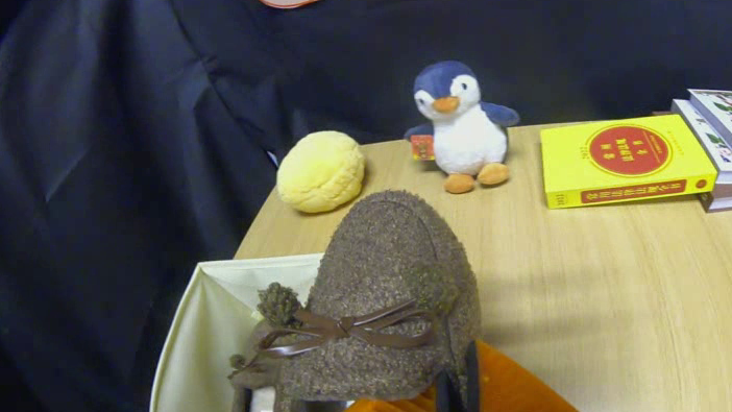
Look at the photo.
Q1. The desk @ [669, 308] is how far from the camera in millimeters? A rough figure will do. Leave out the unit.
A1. 258

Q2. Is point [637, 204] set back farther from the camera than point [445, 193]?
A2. no

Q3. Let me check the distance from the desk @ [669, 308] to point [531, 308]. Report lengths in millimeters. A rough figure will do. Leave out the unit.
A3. 174

